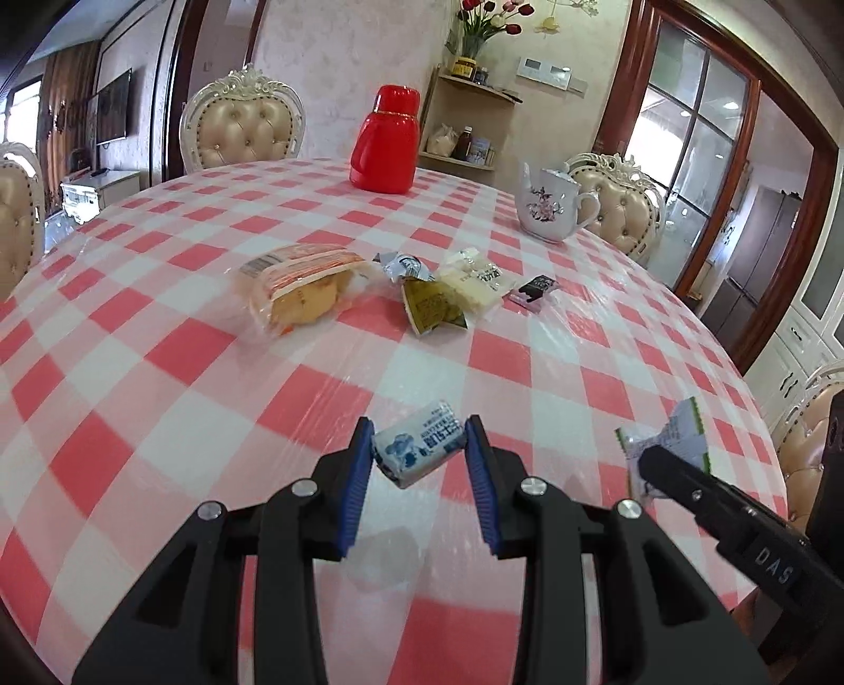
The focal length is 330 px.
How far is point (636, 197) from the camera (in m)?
1.061
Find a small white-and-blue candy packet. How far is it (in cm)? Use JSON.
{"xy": [418, 451], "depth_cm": 11.3}
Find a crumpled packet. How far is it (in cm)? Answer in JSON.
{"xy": [673, 440], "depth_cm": 12.1}
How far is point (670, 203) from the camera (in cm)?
123.0
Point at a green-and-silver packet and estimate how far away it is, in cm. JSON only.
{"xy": [430, 306], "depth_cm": 26.1}
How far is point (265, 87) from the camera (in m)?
0.881
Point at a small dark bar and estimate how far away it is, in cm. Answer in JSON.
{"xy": [534, 291], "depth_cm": 35.5}
